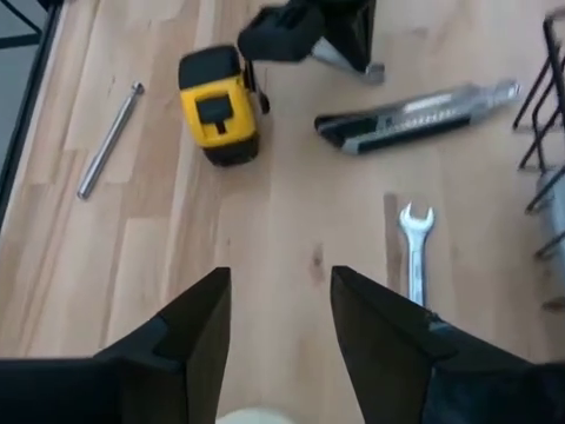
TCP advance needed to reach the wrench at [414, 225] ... 16 centimetres
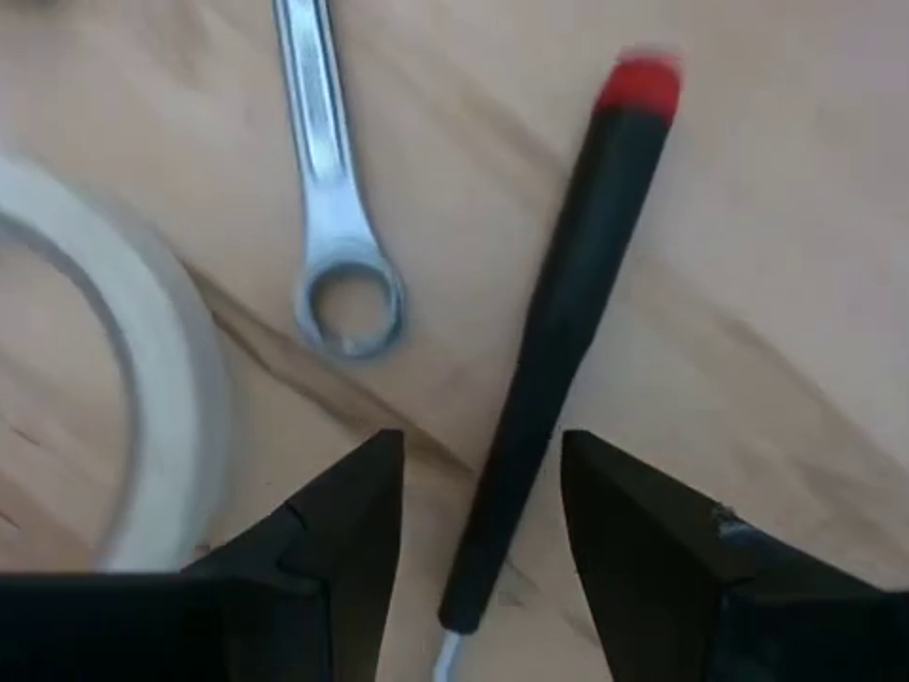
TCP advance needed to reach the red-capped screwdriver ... 2 centimetres
